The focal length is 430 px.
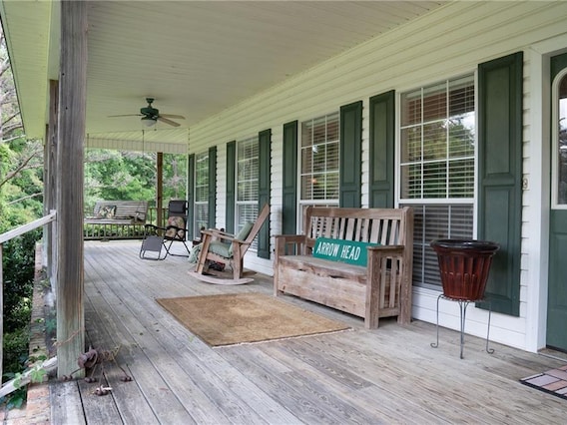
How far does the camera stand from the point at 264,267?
6369 millimetres

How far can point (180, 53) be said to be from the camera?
4.75 metres

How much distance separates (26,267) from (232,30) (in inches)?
175

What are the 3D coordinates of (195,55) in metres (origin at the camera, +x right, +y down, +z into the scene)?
(-0.99, -1.77, 4.82)

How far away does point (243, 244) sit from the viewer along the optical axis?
539cm

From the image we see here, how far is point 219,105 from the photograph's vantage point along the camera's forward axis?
738cm

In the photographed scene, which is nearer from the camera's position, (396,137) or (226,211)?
(396,137)

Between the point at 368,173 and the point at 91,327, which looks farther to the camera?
the point at 368,173

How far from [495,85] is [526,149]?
547 millimetres

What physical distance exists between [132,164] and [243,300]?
51.7 feet

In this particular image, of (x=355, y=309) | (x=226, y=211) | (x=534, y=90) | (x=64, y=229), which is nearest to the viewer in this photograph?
(x=64, y=229)

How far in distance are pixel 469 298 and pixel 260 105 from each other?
4.69 m

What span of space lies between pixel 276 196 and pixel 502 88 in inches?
139

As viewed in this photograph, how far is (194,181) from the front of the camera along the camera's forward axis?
9.67 metres

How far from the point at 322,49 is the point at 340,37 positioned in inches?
14.8

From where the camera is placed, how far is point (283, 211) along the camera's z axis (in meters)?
5.90

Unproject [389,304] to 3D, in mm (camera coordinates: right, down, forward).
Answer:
(877, 762, 3523)

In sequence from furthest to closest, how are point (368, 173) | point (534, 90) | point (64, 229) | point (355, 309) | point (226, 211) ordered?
1. point (226, 211)
2. point (368, 173)
3. point (355, 309)
4. point (534, 90)
5. point (64, 229)

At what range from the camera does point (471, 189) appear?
3.35 metres

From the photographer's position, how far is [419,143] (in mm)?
3836

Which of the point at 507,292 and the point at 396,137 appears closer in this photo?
the point at 507,292

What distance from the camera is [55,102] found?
14.7 feet

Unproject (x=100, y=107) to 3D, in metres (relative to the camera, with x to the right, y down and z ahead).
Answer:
(-3.17, -1.82, 7.42)
